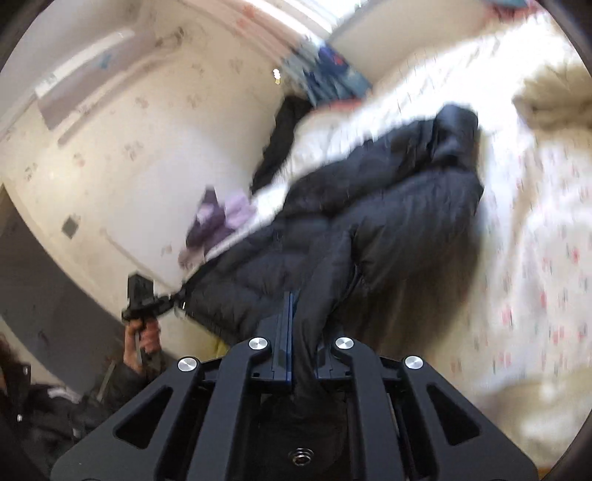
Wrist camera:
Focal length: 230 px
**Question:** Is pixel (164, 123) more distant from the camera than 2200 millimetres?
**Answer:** nope

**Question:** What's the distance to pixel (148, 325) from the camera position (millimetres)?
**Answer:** 401 millimetres

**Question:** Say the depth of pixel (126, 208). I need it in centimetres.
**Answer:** 82.1 centimetres

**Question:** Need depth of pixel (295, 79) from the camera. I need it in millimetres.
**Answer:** 947 millimetres

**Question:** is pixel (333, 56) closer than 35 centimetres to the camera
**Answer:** nope

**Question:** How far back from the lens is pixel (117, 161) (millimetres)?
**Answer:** 808 millimetres

